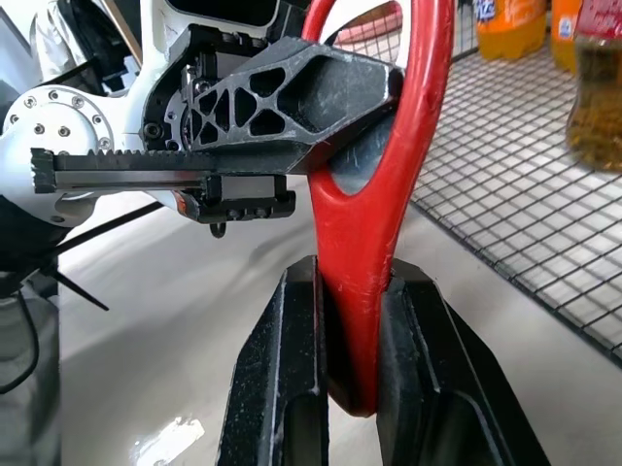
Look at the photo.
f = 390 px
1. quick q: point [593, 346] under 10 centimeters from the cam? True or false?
false
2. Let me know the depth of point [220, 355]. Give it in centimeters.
21.7 centimeters
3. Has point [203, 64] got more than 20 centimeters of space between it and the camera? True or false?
false
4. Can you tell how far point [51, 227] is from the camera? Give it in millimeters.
215 millimeters
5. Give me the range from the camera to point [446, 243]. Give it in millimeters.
222 millimeters
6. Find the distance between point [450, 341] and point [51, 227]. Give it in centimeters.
22.9 centimeters
